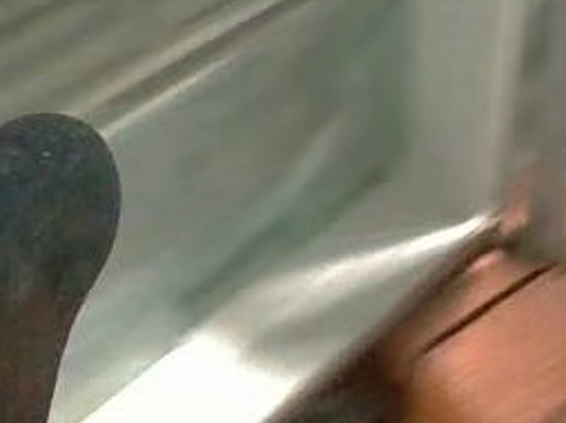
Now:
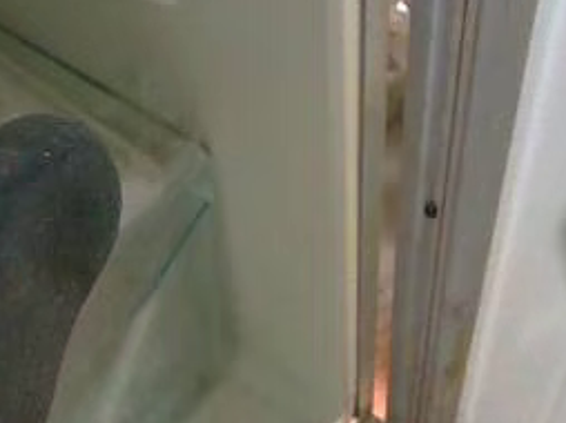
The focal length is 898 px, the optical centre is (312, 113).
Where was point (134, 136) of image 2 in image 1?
out of view
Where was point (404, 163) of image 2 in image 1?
out of view
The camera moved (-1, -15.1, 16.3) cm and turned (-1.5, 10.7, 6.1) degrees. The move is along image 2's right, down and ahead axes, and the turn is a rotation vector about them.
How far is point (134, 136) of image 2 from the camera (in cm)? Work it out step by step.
Same point in image 1: out of view, so can't triangulate
Estimated depth ≈ 44.9 cm
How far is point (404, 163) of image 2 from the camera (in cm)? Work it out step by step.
Same point in image 1: out of view, so can't triangulate
Estimated depth ≈ 38.3 cm
